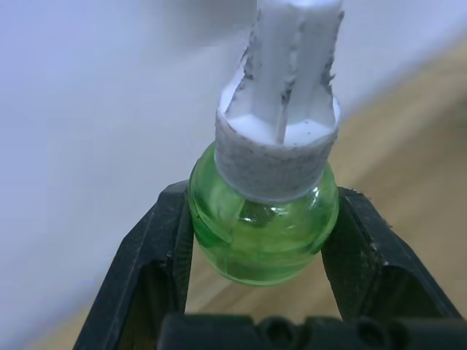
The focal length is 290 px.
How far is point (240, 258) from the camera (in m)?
0.074
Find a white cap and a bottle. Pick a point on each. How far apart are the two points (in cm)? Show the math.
White cap: at (278, 116), depth ≈ 5.7 cm
Bottle: at (263, 198), depth ≈ 6.5 cm
Difference in the image plane ≈ 1.7 cm
Depth difference = 6.5 - 5.7 = 0.8 cm
Total distance = √(difference in the image plane² + depth difference²) = √(1.7² + 0.8²) = 1.9 cm
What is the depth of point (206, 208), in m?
0.072
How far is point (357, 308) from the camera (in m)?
0.068
